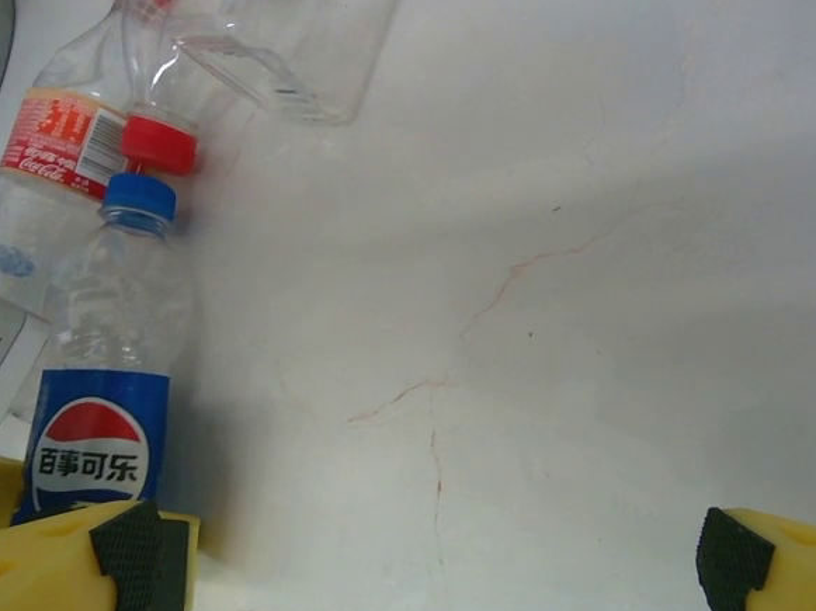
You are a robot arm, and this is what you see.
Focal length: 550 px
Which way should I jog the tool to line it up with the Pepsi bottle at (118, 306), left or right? Left
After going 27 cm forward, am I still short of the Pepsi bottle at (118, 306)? No
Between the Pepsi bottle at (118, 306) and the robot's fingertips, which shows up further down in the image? The robot's fingertips
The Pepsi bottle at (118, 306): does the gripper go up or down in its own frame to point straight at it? Down
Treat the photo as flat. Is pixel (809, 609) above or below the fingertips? Below
